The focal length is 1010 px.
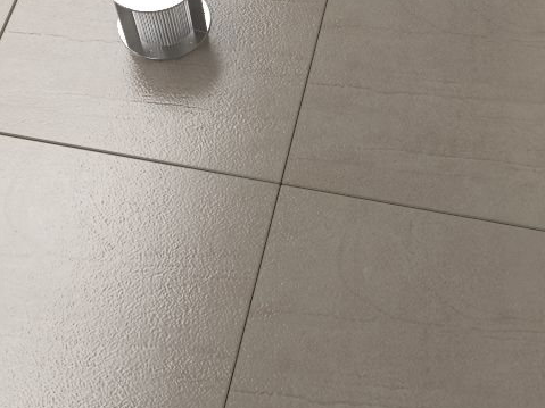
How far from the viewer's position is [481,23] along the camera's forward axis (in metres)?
1.62

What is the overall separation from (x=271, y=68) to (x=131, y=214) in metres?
0.32

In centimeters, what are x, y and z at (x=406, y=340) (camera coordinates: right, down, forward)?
(19, 19, 140)

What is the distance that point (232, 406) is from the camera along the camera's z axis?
4.50 feet

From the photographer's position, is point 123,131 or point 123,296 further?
point 123,131

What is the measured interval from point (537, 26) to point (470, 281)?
1.53 ft

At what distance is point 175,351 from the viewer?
1.41 meters

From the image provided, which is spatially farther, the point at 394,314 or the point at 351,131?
the point at 351,131

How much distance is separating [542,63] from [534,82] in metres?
0.04

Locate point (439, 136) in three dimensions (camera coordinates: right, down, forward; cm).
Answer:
(26, -10, 154)

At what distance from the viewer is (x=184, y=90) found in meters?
1.59

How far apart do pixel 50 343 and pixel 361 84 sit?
1.98 feet

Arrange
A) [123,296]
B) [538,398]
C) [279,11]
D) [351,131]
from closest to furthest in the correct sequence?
1. [538,398]
2. [123,296]
3. [351,131]
4. [279,11]

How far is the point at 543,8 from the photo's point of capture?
1631 mm

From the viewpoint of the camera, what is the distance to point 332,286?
1.44m

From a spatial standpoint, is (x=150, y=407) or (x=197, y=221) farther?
(x=197, y=221)

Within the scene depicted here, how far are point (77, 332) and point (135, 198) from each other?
21 centimetres

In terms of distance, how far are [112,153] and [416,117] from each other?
47 centimetres

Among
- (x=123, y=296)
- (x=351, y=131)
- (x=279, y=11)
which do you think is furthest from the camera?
(x=279, y=11)

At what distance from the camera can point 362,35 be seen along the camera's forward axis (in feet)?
5.33

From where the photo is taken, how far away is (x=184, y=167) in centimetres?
154

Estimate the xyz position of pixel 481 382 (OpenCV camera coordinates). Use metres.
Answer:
(0.28, 0.24, 1.37)

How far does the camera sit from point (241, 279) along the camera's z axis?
4.76 ft
